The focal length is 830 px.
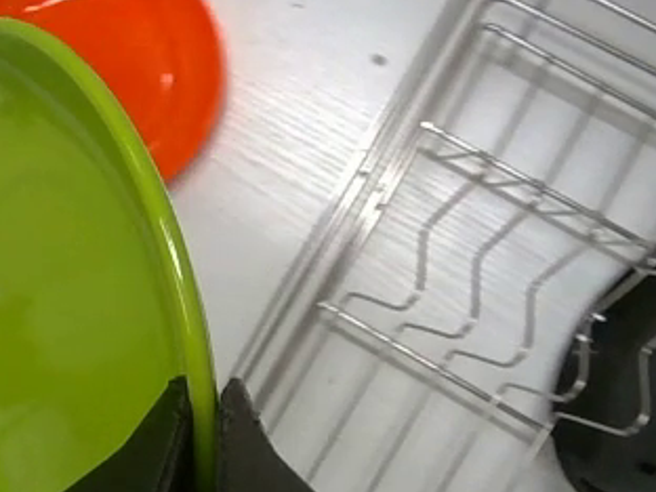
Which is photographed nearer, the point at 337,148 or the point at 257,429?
the point at 257,429

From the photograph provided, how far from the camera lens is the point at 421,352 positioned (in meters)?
0.45

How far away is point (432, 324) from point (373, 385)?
0.151 ft

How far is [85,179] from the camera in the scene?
0.583 feet

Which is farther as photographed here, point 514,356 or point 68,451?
point 514,356

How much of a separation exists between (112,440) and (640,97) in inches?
14.96

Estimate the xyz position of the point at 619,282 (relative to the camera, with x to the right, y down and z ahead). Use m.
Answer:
(0.149, 0.020, 0.440)

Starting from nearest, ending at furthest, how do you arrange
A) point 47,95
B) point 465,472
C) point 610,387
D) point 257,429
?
point 257,429, point 47,95, point 610,387, point 465,472

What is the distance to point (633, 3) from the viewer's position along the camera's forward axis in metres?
0.47

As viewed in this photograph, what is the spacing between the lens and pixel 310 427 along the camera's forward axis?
0.45 metres

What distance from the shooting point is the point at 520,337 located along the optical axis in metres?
0.45

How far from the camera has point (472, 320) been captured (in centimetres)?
45.4

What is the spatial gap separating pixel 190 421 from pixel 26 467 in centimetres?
10.5

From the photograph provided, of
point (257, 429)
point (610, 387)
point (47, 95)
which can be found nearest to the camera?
point (257, 429)

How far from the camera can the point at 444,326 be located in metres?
0.45

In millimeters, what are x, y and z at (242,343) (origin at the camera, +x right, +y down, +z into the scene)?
(-48, 54, 453)

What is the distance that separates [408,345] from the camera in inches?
17.81

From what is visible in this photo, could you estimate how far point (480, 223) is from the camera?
460mm

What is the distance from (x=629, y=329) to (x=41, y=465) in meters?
0.31

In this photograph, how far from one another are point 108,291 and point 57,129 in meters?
0.04

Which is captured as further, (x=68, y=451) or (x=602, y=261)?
(x=602, y=261)

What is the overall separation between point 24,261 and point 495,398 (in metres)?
0.31

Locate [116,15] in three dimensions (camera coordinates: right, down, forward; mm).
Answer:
(-120, -130, 467)
